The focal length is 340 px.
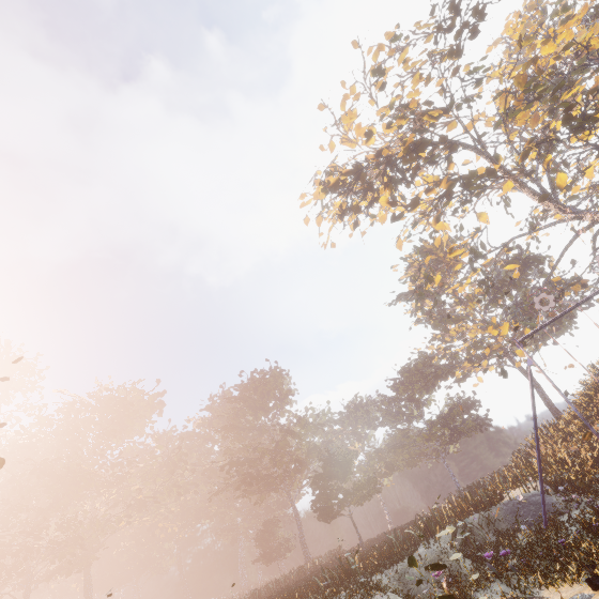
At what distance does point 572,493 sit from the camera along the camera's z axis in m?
14.7

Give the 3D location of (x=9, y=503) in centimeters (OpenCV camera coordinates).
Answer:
(-2891, 2041, 3383)

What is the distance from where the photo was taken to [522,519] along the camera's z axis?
14.8 m

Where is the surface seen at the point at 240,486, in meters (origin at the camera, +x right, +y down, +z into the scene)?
(-7.32, 23.28, 41.57)

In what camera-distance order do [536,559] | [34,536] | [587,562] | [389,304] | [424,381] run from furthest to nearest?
[389,304], [424,381], [34,536], [536,559], [587,562]

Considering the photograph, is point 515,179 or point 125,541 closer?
point 515,179

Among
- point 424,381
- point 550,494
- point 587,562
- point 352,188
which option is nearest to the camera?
point 587,562

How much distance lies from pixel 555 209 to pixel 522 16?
997 inches

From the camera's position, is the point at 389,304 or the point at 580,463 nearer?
the point at 580,463

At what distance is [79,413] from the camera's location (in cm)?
4848

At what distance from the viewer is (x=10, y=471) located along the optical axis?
37972 mm

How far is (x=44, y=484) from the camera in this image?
38.7 meters

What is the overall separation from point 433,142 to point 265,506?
62.3 m

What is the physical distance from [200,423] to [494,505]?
194 feet

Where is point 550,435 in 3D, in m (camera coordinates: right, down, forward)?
(19.25, 10.51, 25.30)

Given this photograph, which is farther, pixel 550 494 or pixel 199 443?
pixel 199 443

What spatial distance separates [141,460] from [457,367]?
203 ft

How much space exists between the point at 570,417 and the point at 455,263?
1471cm

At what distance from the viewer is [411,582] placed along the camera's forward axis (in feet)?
39.1

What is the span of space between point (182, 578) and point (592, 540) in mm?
75120

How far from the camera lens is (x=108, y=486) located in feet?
145

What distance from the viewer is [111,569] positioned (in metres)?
59.2

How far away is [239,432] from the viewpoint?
4973 centimetres
